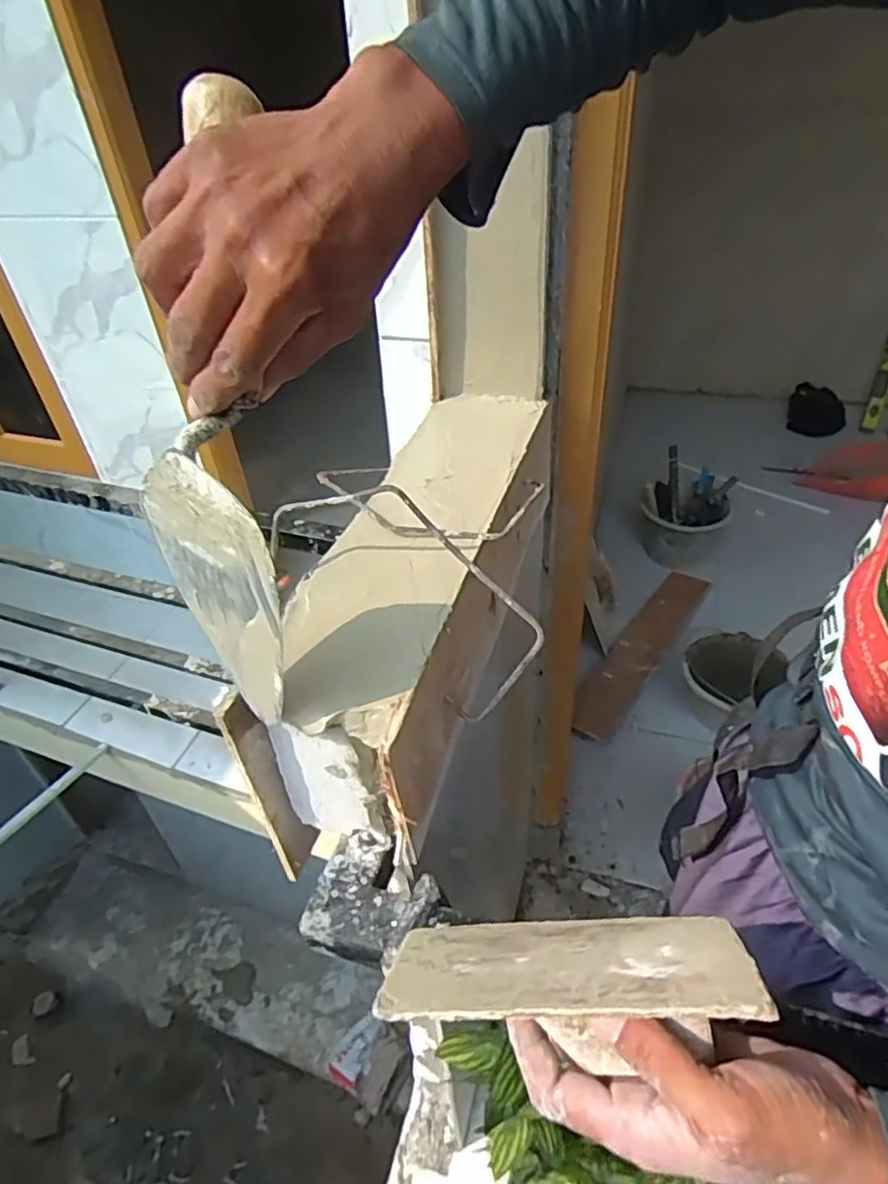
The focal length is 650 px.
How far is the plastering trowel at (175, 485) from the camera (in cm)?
31.7
